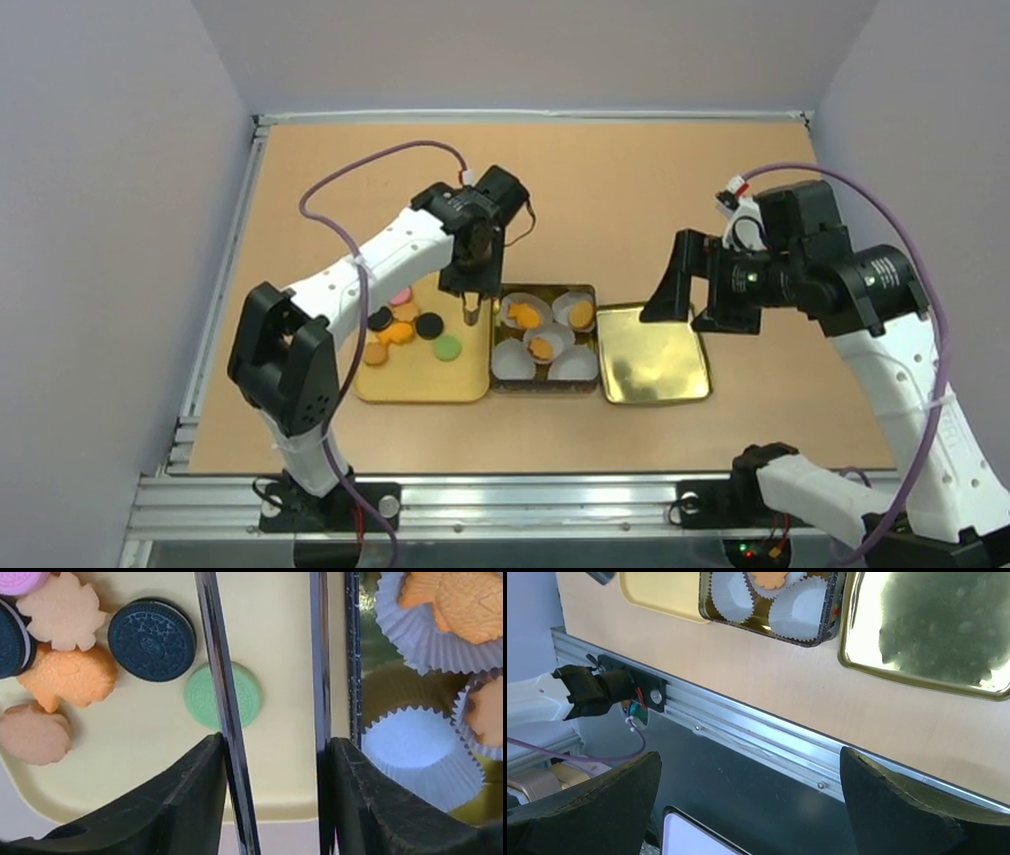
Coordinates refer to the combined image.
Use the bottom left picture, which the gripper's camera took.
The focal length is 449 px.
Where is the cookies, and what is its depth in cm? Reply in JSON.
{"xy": [151, 641], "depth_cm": 23.5}
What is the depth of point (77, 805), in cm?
31.6
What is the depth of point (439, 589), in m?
0.20
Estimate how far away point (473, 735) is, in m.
0.24
